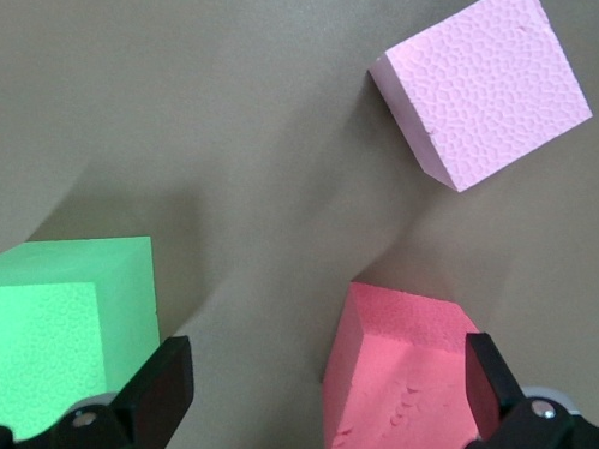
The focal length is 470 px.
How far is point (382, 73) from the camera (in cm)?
19.6
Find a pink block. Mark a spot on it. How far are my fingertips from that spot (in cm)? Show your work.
Where the fingertips would meet: pixel (328, 342), depth ≈ 16.4 cm
Pink block: pixel (480, 88), depth ≈ 17.3 cm
Ahead = object depth − fingertip depth = 17.3 − 16.4 = 0.9 cm
Right of the fingertips ≈ 5.6 cm
Down from the fingertips ≈ -9.2 cm
Straight-line distance = √(ahead² + right² + down²) = √(0.9² + 5.6² + (-9.2)²) = 10.8 cm
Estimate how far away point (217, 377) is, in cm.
24.2
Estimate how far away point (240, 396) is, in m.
0.24
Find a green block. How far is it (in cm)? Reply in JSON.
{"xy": [66, 327], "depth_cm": 16.9}
